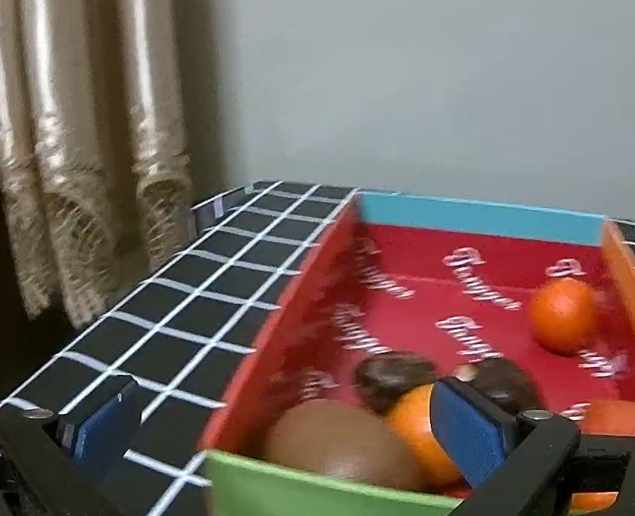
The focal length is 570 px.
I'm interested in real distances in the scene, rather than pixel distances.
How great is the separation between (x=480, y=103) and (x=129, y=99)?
34.8 cm

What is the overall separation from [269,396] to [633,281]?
0.189 meters

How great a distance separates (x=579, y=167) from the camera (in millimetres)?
496

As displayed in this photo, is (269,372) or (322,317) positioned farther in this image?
(322,317)

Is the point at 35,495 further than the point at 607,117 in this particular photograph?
No

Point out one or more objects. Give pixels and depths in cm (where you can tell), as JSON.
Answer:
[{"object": "orange", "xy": [421, 439]}, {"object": "brown kiwi", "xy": [341, 446], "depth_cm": 17.7}, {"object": "table", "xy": [167, 310], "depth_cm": 34.3}, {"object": "box", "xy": [311, 507], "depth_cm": 15.3}]

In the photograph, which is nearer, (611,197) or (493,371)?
(493,371)

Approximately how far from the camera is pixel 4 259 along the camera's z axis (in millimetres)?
610

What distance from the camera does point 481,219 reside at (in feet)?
1.135

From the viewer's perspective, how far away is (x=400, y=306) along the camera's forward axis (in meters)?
0.342

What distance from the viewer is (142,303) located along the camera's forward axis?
351mm

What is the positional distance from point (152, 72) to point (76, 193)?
0.143 metres

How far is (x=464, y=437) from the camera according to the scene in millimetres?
114

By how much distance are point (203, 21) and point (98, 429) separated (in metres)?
0.563

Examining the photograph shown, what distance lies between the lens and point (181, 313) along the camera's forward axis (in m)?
0.340

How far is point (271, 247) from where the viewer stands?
1.394 ft

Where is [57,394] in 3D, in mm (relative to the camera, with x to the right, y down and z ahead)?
(-135, 72, 266)

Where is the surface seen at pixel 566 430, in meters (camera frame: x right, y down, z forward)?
(0.045, 0.031, 0.092)
